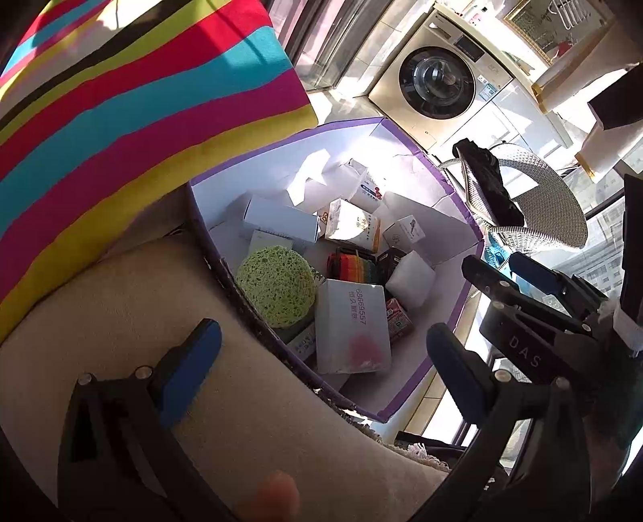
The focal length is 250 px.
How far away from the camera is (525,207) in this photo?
2.845 ft

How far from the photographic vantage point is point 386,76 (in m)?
1.29

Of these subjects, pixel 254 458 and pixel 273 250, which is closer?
pixel 254 458

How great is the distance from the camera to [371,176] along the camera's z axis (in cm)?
37.8

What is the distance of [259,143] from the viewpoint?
0.555 ft

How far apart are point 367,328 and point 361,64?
153.8 cm

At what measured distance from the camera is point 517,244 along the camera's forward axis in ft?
2.20

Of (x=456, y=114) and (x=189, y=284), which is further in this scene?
(x=456, y=114)

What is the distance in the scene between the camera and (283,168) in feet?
0.88

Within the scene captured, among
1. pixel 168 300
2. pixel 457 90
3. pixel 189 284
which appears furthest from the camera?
pixel 457 90

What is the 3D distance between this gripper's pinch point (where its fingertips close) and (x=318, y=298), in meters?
0.12

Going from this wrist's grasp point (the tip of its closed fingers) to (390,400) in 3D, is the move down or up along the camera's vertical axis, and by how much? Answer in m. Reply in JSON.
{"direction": "down", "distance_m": 0.087}

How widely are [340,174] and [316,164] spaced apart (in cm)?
7.3

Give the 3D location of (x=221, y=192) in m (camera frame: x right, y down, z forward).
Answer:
(-0.097, -0.055, 0.214)

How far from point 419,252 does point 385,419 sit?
310 mm

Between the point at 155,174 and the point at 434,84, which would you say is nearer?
the point at 155,174

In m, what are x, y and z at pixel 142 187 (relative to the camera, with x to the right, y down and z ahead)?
(-0.108, -0.037, 0.114)

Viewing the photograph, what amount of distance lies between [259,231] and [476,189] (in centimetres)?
76.5

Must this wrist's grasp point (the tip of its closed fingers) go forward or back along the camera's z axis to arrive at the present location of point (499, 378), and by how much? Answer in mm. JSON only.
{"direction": "back", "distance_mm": 73}

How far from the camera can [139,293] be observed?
0.11 meters

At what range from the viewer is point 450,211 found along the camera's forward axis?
353 mm

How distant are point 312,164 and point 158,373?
0.30 meters

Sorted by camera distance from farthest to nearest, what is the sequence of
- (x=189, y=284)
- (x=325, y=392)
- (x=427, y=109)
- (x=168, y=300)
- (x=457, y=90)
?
(x=427, y=109) → (x=457, y=90) → (x=325, y=392) → (x=189, y=284) → (x=168, y=300)

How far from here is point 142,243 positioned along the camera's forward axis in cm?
13.5

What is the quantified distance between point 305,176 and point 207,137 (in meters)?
0.20

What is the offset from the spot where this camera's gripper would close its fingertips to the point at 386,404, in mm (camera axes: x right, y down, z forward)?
(50, 89, 36)

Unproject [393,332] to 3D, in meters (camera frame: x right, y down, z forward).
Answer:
(0.080, 0.095, 0.270)
